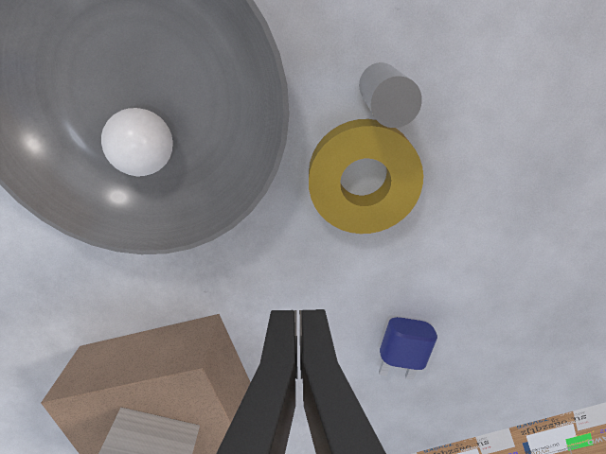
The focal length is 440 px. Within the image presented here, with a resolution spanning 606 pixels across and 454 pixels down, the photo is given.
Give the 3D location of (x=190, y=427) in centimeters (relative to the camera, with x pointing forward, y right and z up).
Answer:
(31.3, -7.9, -14.2)

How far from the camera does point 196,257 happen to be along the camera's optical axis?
32.7 cm

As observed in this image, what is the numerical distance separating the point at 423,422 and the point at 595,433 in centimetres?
150.6

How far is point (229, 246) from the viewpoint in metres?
0.322

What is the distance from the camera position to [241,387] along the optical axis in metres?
0.356

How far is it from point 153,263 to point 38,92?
0.134 m

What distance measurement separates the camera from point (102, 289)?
1.118 feet

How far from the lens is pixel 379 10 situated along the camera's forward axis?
0.830 feet

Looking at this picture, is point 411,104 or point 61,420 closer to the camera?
point 411,104

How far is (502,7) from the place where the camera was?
9.89 inches

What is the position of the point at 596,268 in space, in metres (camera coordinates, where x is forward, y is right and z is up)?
(0.325, 0.215, -0.030)

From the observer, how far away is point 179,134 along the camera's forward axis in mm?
282

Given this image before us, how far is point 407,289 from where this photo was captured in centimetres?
33.6

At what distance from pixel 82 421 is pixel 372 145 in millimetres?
279

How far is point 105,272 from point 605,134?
0.357 meters

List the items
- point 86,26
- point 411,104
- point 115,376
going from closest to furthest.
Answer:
point 411,104 → point 86,26 → point 115,376

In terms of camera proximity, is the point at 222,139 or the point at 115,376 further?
the point at 115,376
